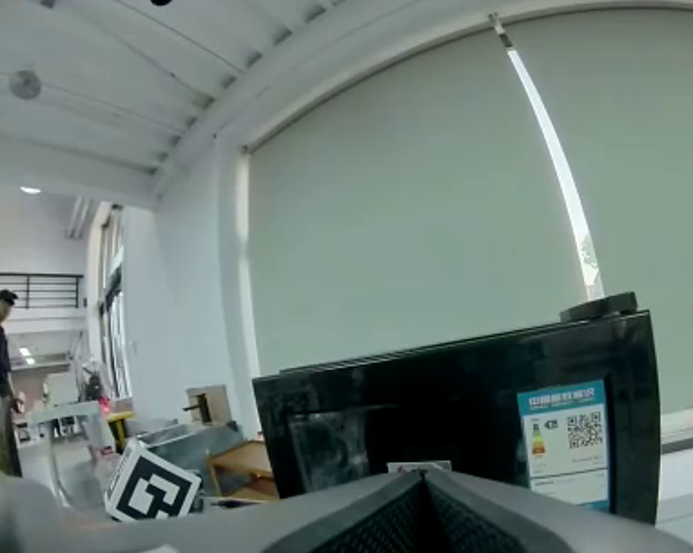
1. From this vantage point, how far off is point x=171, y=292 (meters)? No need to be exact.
2.00 meters
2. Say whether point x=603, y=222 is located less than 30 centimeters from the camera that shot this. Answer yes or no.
No
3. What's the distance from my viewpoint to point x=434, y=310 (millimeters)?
1048 millimeters
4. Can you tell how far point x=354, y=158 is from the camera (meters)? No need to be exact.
1.39 meters
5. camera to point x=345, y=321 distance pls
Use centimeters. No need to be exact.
128 centimeters
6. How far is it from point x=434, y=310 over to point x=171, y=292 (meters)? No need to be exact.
1.90 meters
